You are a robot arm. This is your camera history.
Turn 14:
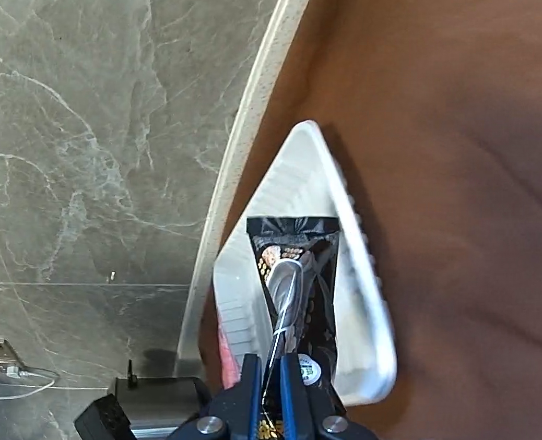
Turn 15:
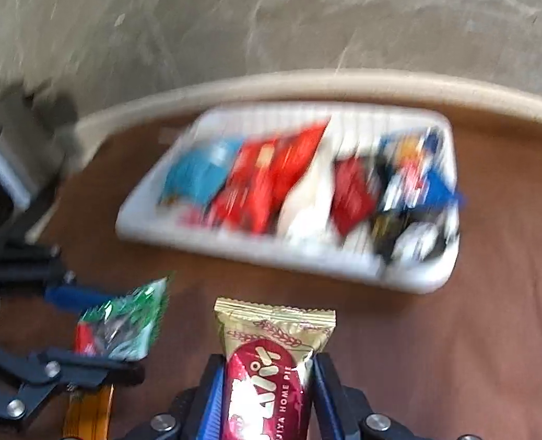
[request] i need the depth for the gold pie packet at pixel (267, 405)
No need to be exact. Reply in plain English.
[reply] 9 centimeters.
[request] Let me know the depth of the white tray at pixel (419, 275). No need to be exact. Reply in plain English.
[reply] Roughly 17 centimeters.
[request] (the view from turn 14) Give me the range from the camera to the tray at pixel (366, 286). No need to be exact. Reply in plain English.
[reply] The tray at pixel (366, 286) sits about 16 centimeters away.
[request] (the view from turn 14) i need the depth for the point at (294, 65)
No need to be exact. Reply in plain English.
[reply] I'd say 26 centimeters.
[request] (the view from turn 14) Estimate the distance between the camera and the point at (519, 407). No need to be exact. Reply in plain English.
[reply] Looks like 9 centimeters.
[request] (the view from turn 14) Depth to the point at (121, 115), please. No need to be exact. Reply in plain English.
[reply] The depth is 28 centimeters.
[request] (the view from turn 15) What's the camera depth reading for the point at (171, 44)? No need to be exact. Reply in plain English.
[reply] Somewhere near 36 centimeters.
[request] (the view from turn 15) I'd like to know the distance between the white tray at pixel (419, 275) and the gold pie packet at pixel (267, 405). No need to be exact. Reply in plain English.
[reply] Roughly 12 centimeters.
